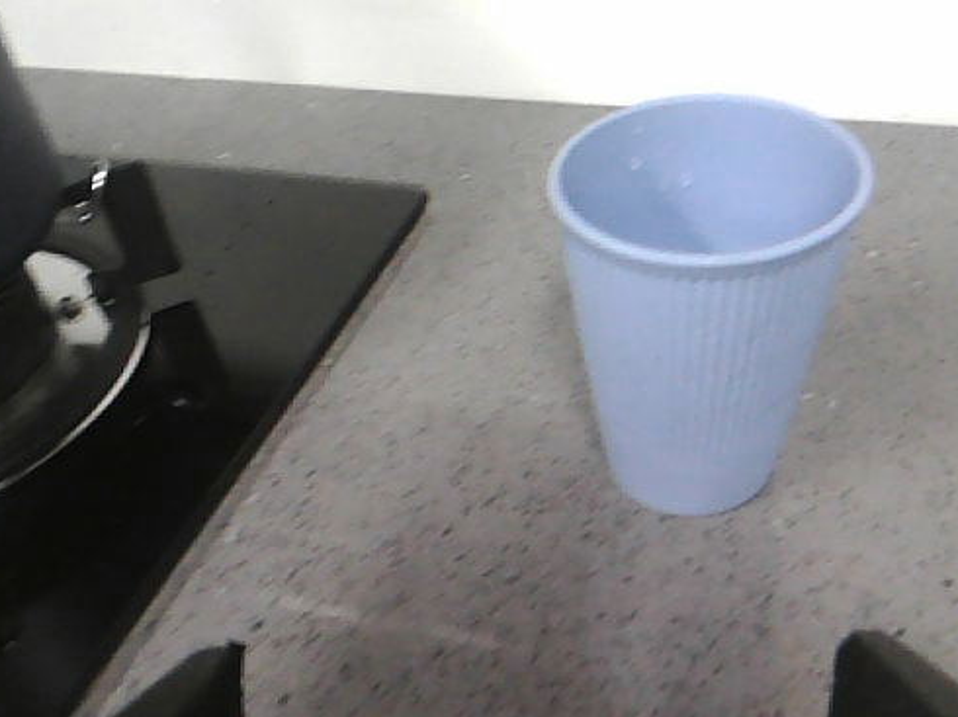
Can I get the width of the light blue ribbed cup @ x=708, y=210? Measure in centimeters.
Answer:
7.0 cm or so.
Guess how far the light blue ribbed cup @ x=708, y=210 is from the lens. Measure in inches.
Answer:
11.4 in, roughly.
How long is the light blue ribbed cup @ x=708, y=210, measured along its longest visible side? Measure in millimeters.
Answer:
About 114 mm.
